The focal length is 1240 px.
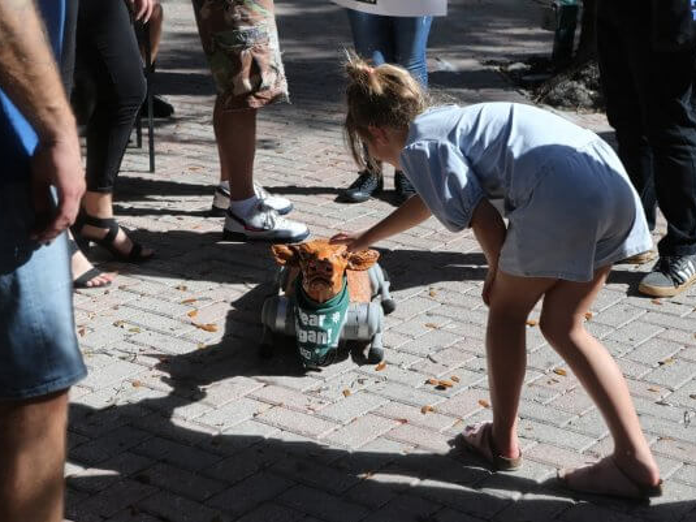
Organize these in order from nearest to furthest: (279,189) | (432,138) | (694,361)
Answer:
(432,138)
(694,361)
(279,189)

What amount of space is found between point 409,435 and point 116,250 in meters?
2.10

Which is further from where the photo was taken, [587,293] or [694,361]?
[694,361]

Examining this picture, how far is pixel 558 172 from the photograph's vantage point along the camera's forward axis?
3530 millimetres

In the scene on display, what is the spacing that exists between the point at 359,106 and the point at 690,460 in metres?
1.56

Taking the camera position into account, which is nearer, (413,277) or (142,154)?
(413,277)

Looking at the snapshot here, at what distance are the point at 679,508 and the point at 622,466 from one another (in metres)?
0.20

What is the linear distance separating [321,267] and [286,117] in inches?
160

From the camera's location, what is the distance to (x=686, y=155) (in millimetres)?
5427

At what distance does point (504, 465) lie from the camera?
3.92 metres

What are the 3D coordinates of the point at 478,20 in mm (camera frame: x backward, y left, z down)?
(-12177, -1273, -2356)

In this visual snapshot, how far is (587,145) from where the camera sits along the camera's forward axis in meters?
3.66

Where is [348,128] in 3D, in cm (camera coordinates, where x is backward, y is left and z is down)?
(-394, 0, -42)

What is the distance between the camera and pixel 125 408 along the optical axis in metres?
4.33

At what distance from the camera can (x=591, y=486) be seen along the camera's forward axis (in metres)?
3.77

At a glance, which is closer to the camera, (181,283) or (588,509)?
(588,509)

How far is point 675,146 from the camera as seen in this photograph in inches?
213

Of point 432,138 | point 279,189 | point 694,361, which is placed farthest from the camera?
point 279,189

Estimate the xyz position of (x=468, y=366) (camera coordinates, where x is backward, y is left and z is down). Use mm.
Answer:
(-4728, -460, 401)

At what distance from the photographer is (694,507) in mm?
3723

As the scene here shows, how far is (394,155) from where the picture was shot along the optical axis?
12.7 feet

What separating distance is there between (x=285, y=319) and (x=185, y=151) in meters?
3.19

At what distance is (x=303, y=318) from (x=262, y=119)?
13.3 ft
